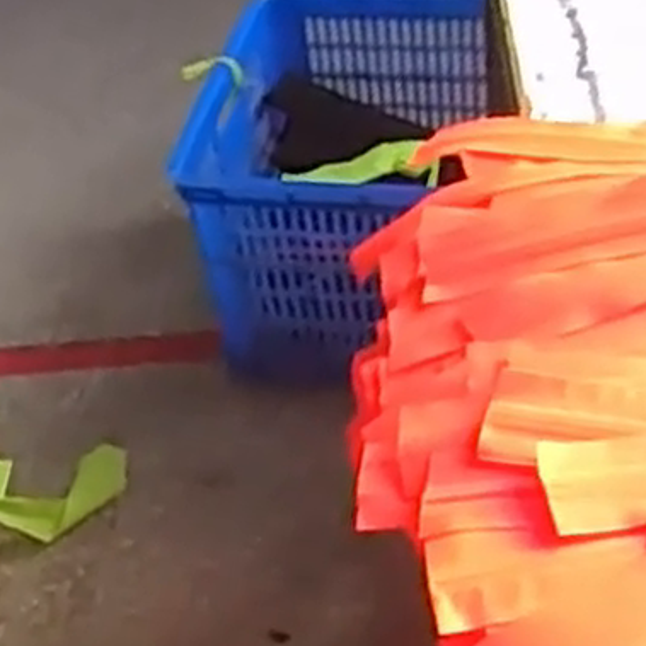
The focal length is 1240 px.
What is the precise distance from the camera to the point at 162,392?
1.548 meters

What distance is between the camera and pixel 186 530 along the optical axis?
1.410m

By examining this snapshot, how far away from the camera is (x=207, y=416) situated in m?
1.519

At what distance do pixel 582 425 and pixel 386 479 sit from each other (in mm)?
71

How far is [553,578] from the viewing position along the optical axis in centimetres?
37.1

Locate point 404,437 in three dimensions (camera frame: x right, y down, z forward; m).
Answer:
(0.029, 0.040, 0.431)

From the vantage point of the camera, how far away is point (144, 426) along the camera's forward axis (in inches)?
59.93

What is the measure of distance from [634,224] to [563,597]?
6.09 inches

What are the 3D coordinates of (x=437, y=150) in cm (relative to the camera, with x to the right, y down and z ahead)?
(5.4, -8.0, 58.0)

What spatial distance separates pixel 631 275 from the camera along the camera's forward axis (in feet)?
1.443

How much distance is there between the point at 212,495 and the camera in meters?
1.451

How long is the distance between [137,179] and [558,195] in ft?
5.868

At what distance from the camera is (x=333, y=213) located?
1348mm

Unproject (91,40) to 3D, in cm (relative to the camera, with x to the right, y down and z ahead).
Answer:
(-40.5, -49.4, 220.5)

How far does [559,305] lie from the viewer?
1.448 ft

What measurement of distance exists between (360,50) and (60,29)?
791mm
